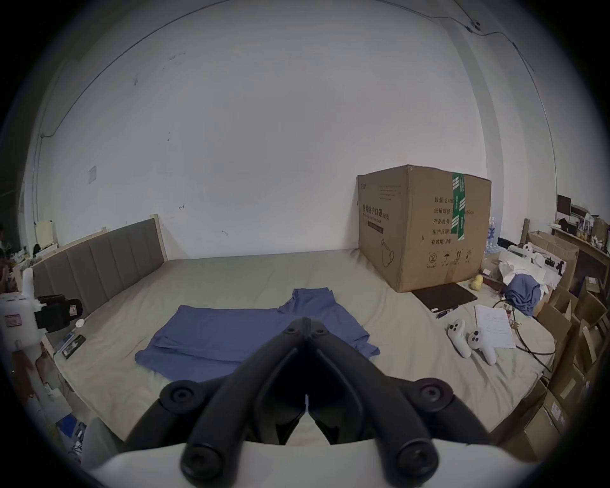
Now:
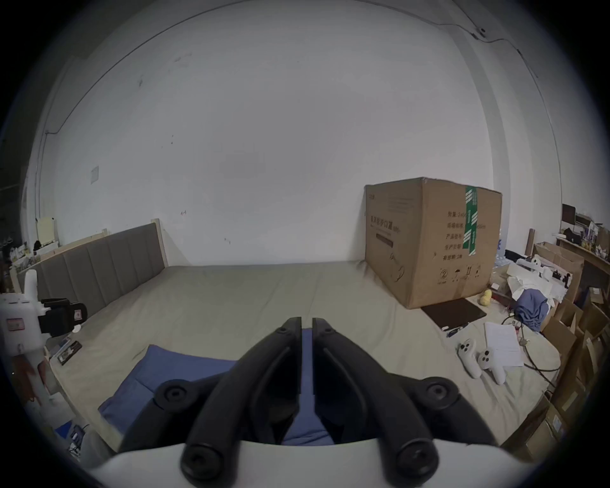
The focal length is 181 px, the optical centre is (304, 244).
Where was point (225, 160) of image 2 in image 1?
[221, 154]
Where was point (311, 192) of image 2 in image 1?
[304, 183]
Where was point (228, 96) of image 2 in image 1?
[222, 93]
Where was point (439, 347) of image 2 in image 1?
[428, 328]
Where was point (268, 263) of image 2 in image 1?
[265, 253]
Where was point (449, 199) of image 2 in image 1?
[435, 185]
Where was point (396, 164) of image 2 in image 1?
[387, 155]
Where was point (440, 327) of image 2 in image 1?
[430, 309]
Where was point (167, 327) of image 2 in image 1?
[168, 314]
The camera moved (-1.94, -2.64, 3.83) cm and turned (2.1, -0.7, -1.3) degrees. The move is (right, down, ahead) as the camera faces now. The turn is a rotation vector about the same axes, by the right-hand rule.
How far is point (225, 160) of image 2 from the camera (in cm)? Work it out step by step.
In image 1: (221, 154)
Lens distortion: too large to triangulate
Depth ≈ 101.6 cm
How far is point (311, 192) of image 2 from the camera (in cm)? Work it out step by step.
In image 1: (304, 183)
Lens distortion: small
Corrected for the turn = (304, 183) rotated by (-2.1, 0.7, 1.3) degrees = (307, 190)
Shift in x = 307 - 311 = -4 px, too small to triangulate
Depth ≈ 107.9 cm
